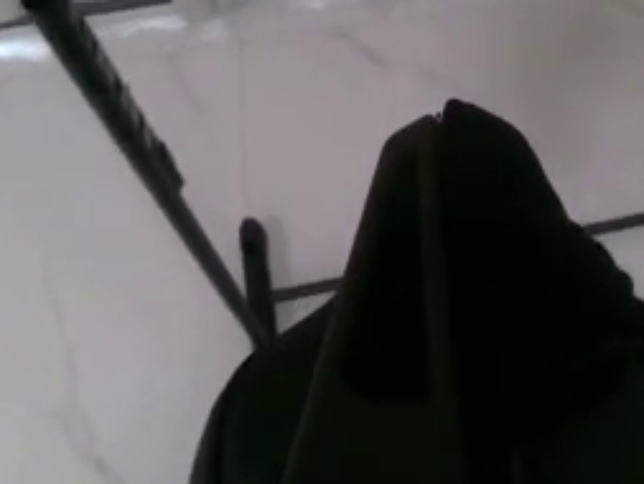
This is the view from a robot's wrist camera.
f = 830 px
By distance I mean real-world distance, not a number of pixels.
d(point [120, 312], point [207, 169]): 1 ft
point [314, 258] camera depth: 4 ft
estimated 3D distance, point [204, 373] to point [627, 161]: 2 ft
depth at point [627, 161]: 4 ft
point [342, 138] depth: 4 ft
